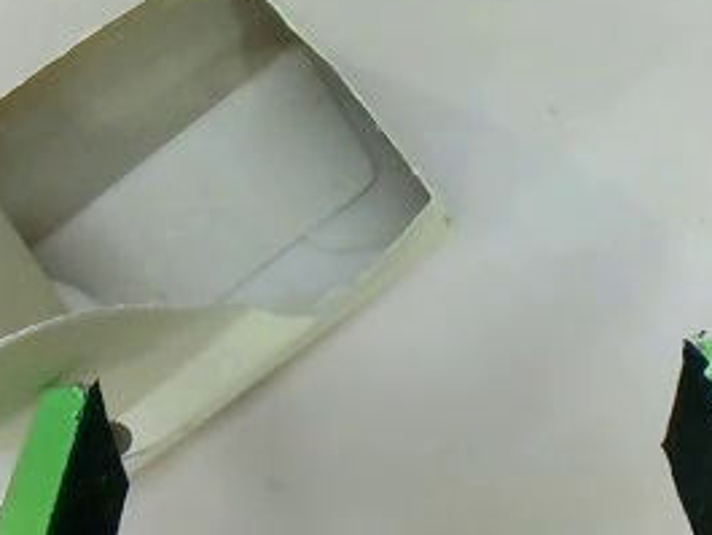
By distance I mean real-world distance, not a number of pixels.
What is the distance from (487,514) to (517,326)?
0.061 meters

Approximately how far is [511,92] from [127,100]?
126 millimetres

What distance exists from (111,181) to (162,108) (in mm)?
33

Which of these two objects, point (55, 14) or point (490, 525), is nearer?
point (490, 525)

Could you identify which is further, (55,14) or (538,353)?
(55,14)

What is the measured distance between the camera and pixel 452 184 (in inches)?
12.25

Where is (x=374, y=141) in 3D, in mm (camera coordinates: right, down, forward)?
(6, -41, 316)

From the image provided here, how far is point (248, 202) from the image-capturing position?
0.322 m

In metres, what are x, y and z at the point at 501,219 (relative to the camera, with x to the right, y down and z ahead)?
(0.046, -0.015, 0.308)

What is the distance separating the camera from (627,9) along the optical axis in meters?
0.304

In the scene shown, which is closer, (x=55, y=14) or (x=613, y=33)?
(x=613, y=33)

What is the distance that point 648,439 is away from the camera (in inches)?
11.62

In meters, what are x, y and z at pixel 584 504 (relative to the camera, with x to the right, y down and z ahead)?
(0.072, 0.076, 0.297)

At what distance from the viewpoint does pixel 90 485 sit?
0.125 metres

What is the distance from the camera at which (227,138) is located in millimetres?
324

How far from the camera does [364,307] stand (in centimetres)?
31.3

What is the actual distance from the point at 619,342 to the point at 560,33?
10.2 centimetres

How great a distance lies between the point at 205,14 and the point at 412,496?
0.548ft

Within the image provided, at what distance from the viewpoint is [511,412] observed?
0.303 metres

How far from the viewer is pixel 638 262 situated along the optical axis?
29.9 cm

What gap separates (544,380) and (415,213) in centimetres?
6.7
